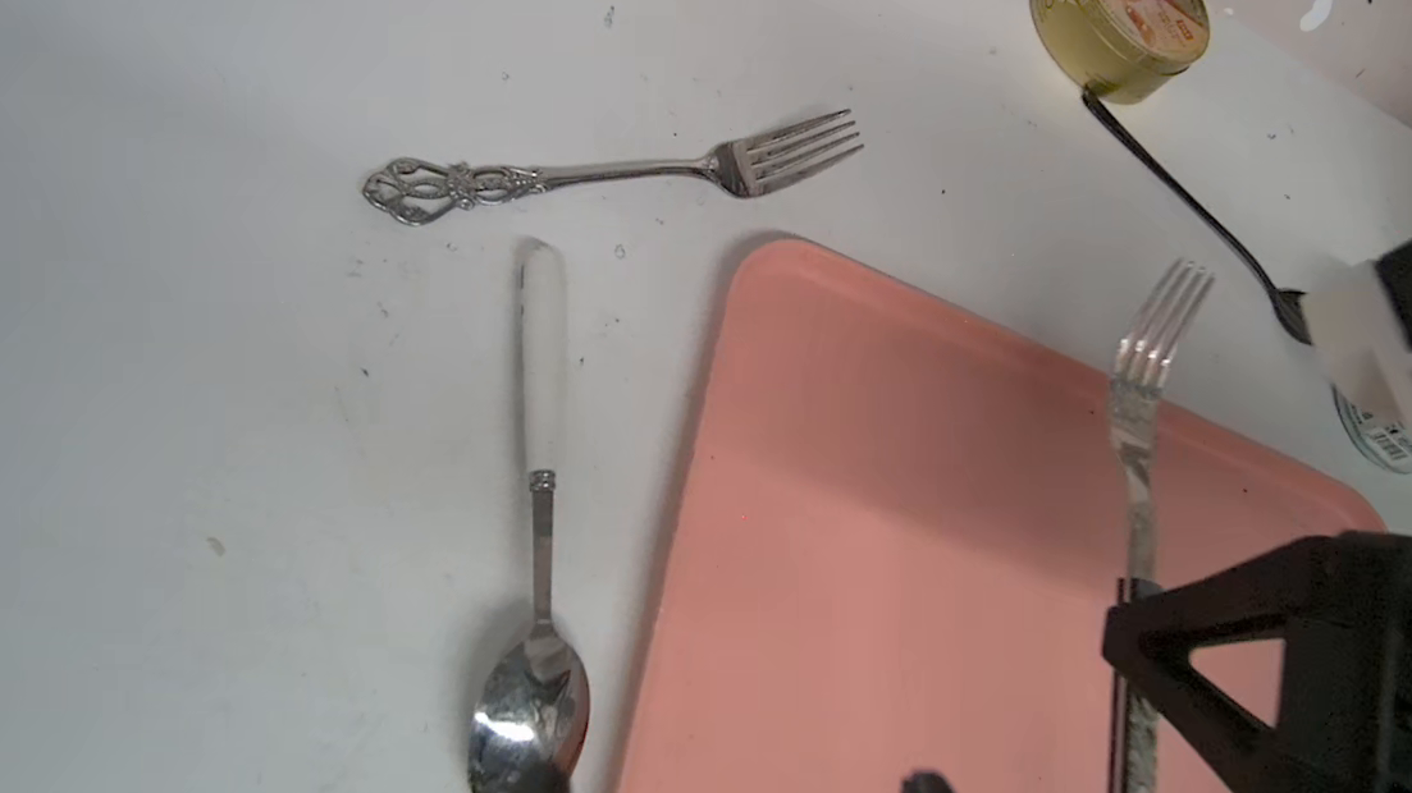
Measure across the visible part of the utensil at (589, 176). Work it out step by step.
Physical size ≈ 21.9 cm
Opposite edges: (369, 200), (860, 147)
Size in the image = sqrt((860 - 369)^2 + (200 - 147)^2) = 494 px
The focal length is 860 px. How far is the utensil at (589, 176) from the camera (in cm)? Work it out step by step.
Depth = focal length * physical size / size in the image = 860 * 21.9 / 494 = 38.1 cm
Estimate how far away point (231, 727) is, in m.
0.239
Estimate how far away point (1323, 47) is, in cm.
64.3
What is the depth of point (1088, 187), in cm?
47.5
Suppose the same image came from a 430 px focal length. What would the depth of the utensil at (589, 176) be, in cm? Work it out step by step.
Depth = focal length * physical size / size in the image = 430 * 21.9 / 494 = 19.1 cm
